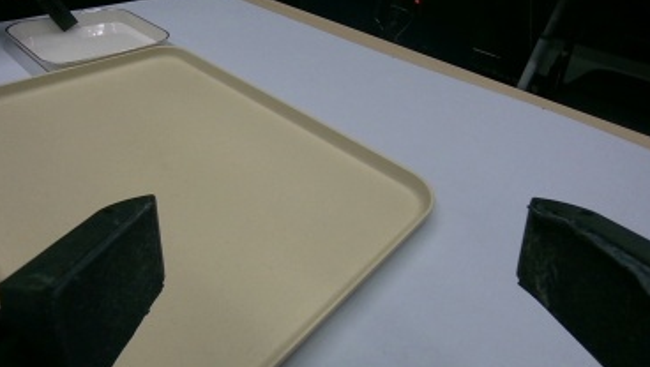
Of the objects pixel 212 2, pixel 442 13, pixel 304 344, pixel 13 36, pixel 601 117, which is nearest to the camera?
pixel 304 344

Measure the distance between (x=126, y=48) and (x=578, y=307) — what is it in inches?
21.18

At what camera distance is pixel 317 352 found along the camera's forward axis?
20.4 centimetres

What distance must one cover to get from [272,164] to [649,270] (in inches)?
10.89

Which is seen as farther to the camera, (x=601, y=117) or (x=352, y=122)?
(x=601, y=117)

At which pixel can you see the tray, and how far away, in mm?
(152, 152), 317 mm

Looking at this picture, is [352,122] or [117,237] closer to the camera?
[117,237]

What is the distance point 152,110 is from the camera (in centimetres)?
36.9

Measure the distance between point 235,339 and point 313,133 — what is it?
0.681 feet

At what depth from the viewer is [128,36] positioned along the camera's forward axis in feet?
1.662

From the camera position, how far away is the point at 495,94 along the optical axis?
48.3 cm

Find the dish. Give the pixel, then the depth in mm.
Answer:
[85,34], 499 mm

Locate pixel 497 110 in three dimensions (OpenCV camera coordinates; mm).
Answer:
(196, -84, 448)

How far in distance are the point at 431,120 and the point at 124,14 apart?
1.490 feet

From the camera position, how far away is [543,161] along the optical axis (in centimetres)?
37.3

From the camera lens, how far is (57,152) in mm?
304

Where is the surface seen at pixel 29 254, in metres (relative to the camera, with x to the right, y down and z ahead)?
(-0.183, 0.044, 0.227)

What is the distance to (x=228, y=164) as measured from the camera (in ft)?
1.036

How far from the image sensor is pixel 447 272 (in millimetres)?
256
